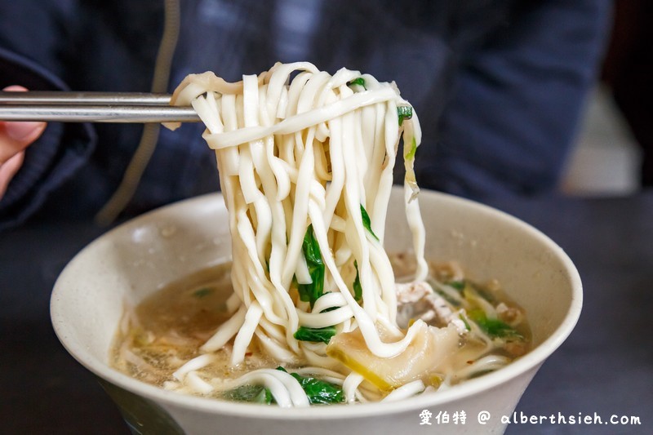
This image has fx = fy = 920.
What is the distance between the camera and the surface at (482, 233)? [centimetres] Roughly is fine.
About 35 centimetres.
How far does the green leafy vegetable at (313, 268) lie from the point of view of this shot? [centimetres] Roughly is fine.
About 30 centimetres.
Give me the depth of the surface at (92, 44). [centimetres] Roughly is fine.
About 45 centimetres.
